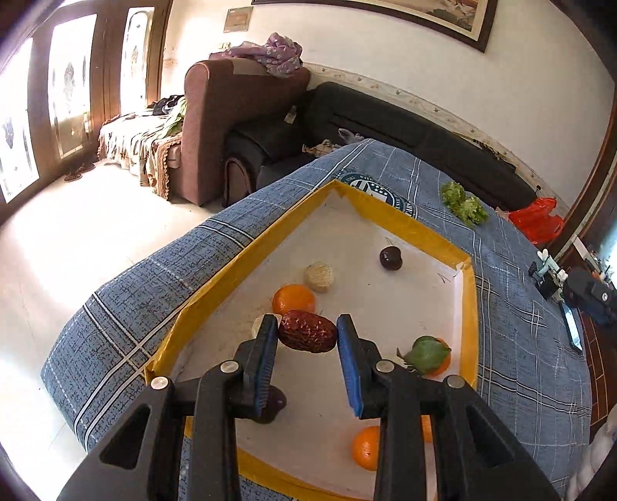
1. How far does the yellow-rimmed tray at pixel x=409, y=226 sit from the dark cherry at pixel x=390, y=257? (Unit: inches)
2.8 inches
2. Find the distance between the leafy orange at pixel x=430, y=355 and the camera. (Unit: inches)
6.6 inches
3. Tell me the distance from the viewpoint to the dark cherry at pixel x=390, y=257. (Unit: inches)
10.2 inches
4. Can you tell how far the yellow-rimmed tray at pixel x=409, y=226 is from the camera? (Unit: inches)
11.7 inches
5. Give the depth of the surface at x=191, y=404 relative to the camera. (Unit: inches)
2.4 inches
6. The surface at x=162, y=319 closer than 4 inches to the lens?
nope
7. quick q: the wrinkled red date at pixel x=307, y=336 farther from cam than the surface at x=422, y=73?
nope
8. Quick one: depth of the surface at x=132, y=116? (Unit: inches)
57.1 inches
